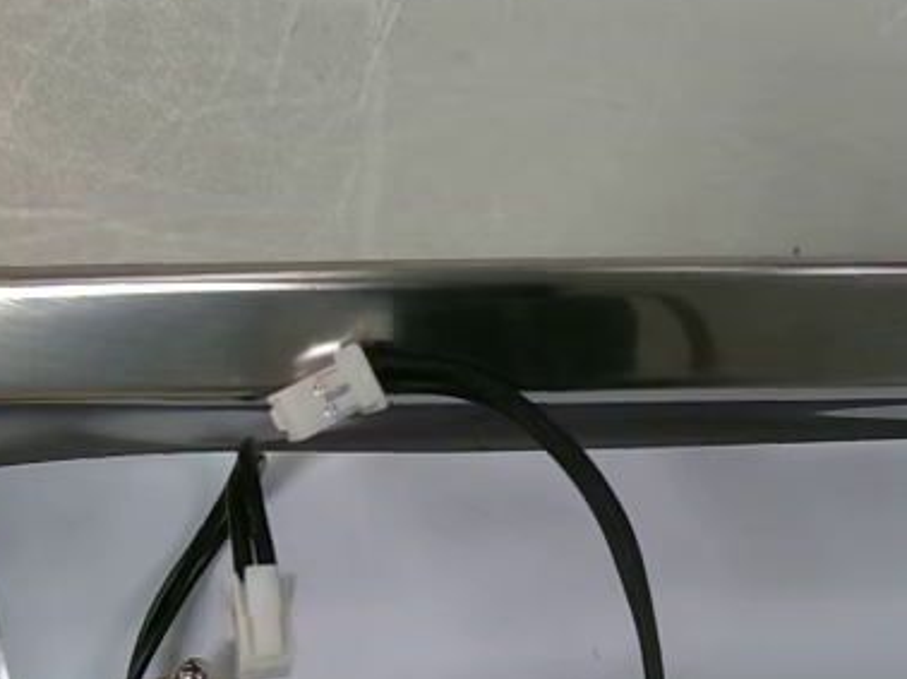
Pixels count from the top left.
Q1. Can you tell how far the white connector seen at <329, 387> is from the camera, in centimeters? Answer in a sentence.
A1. From the viewpoint of this photo, the white connector seen at <329, 387> is 8.6 cm away.

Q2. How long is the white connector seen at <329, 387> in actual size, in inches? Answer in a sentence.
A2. End to end, the white connector seen at <329, 387> spans about 0.4 in.

